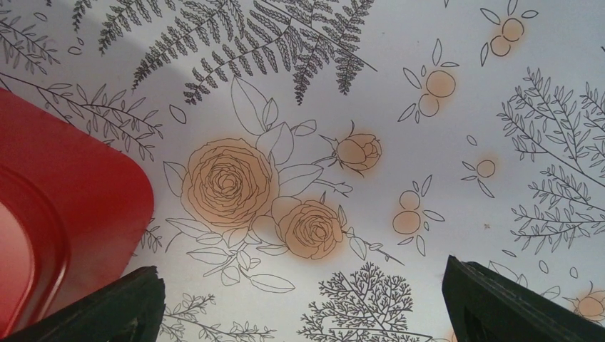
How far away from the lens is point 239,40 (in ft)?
0.40

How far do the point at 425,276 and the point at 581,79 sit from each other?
0.360 feet

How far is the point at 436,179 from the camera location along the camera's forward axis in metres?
0.14

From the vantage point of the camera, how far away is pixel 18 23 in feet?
0.39

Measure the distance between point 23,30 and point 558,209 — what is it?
23.9 cm

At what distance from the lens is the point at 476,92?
130mm

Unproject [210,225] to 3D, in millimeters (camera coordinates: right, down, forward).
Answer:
(-41, 23, 133)

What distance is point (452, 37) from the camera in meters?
0.13

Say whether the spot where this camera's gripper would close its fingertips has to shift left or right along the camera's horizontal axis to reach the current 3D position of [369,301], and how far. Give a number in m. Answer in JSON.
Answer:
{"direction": "right", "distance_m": 0.028}

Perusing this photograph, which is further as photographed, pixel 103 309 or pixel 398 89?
pixel 398 89

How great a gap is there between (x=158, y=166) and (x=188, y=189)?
16 millimetres

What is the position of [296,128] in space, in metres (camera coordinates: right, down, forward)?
(-0.003, -0.019, 0.129)

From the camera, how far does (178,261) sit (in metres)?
0.14

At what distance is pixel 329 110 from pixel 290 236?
0.06m

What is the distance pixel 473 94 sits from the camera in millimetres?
130

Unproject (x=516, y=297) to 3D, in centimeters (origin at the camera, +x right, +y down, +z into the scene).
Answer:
(4.9, 2.8, 6.9)

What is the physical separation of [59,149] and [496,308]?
0.13m

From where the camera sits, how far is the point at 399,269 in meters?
0.14

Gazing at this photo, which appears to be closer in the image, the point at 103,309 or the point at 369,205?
the point at 103,309

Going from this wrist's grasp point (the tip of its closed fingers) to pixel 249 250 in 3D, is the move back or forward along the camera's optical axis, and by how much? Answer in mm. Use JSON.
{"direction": "forward", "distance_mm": 40}

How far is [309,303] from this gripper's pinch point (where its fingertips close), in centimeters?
5.2

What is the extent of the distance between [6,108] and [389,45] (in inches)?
5.65

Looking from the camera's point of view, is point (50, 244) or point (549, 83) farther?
point (549, 83)

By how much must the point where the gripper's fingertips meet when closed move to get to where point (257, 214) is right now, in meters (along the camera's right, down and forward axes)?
(-0.022, -0.016, 0.038)

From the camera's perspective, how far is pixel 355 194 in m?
0.13
